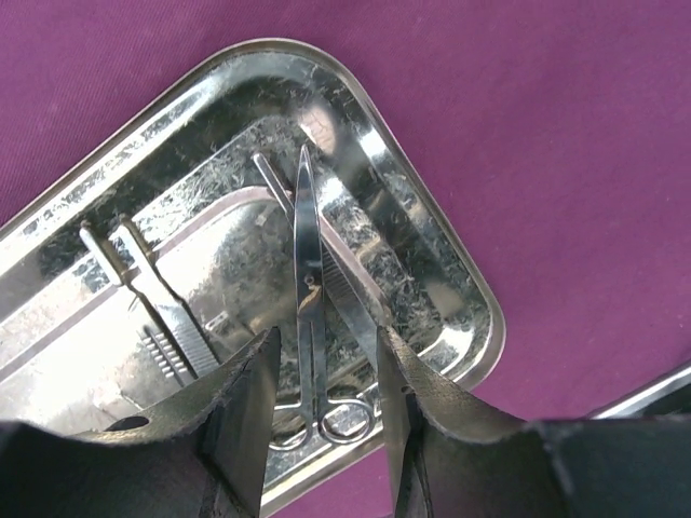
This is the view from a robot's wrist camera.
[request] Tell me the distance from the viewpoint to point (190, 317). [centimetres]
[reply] 16.2 centimetres or so.
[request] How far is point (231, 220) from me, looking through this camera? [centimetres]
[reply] Looks like 14.8 centimetres.
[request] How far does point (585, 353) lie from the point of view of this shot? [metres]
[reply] The depth is 0.206 metres.
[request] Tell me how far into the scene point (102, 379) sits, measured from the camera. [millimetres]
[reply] Looks like 168 millimetres.
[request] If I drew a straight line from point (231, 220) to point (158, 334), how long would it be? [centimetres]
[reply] I'd say 5.6 centimetres.
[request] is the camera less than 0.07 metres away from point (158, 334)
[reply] no
